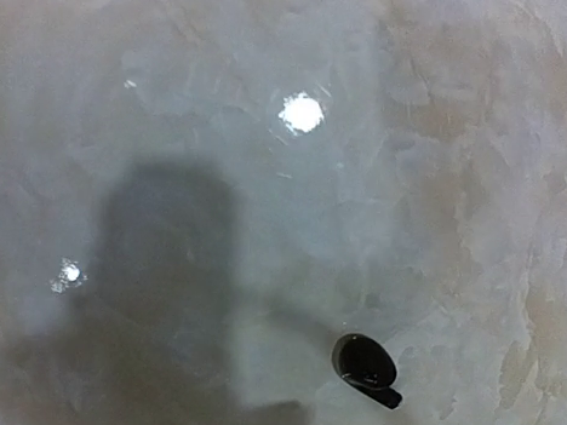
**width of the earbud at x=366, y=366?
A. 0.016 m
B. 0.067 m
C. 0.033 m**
A.

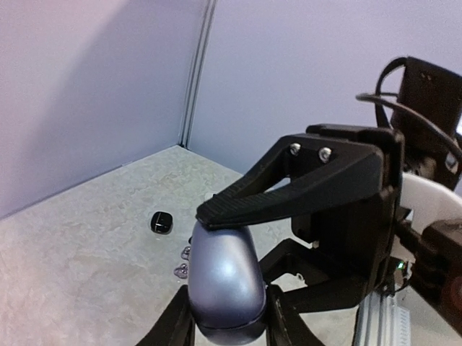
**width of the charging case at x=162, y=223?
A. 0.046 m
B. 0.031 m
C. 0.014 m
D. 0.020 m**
A.

